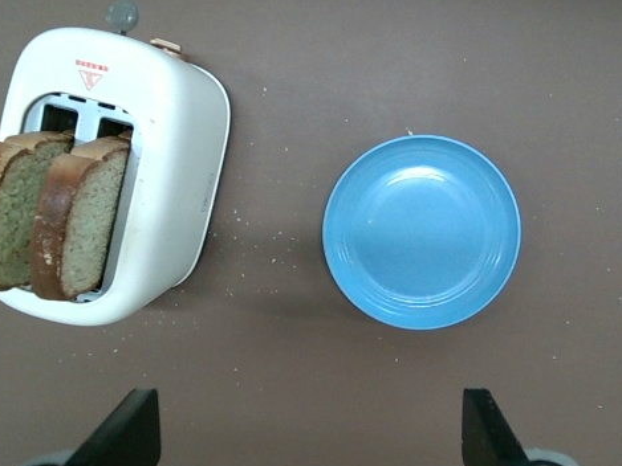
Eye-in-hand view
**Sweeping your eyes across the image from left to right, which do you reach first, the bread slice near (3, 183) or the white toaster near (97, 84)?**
The bread slice.

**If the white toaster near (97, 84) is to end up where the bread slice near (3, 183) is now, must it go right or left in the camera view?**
Left.

